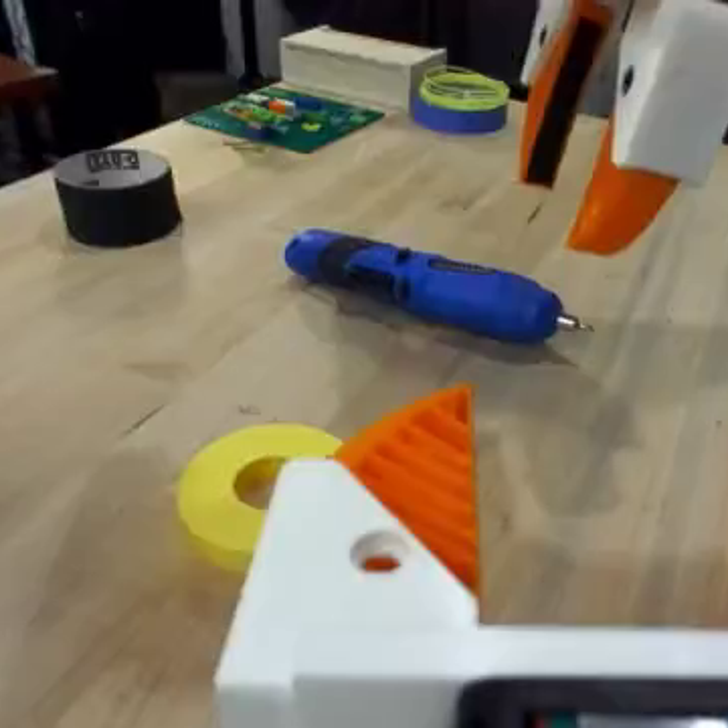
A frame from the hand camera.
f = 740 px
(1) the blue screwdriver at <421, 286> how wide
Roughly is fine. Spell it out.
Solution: Five centimetres
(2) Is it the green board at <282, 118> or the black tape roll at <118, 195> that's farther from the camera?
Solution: The green board
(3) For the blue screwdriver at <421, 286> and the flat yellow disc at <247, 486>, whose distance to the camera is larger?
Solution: The blue screwdriver
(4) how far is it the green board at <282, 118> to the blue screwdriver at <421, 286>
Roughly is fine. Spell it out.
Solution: Forty-four centimetres
